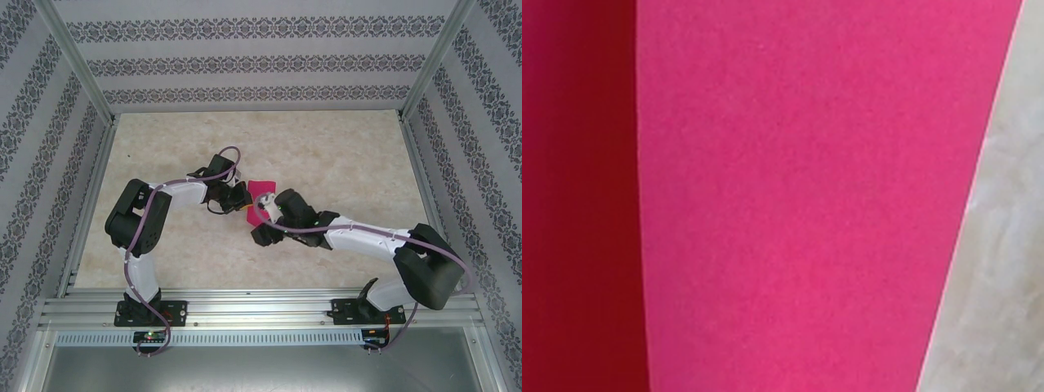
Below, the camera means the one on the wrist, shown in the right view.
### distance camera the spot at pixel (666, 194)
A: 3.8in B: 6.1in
A: 3.8in

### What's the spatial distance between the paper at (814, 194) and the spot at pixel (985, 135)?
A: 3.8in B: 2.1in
B: 2.1in

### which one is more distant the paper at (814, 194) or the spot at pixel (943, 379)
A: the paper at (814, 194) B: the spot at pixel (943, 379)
B: the spot at pixel (943, 379)

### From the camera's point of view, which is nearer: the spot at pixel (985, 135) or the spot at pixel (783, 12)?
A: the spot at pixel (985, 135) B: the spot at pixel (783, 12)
B: the spot at pixel (783, 12)

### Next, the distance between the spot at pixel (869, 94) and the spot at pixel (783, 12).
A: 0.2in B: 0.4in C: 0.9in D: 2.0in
C: 0.9in

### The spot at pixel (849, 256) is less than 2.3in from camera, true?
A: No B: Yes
A: No

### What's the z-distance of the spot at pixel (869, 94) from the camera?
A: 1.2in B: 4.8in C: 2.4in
B: 4.8in

